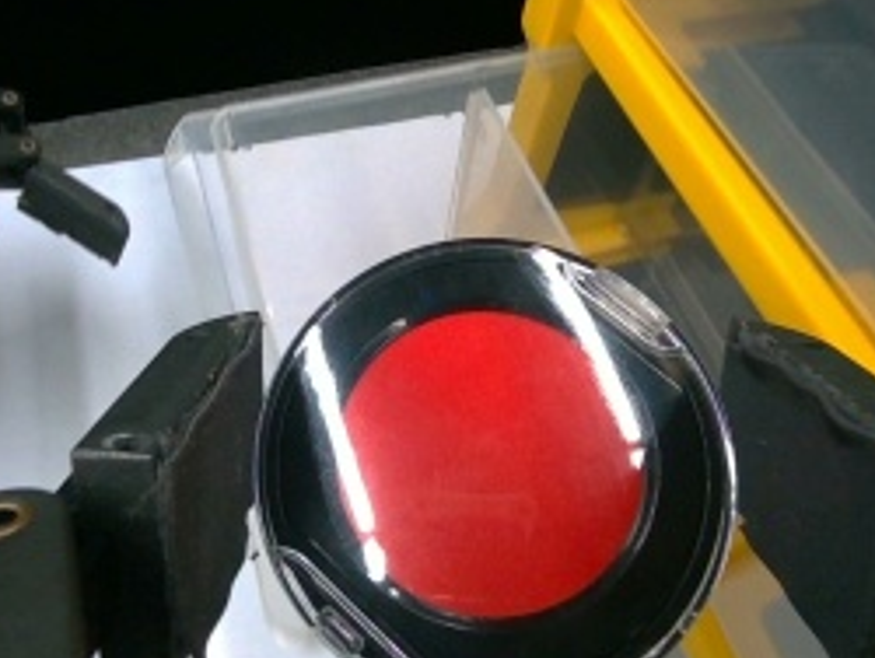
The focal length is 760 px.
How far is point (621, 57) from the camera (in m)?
0.181
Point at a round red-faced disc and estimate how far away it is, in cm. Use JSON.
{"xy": [491, 481], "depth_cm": 8.1}
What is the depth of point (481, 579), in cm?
7.7
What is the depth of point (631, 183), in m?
0.252
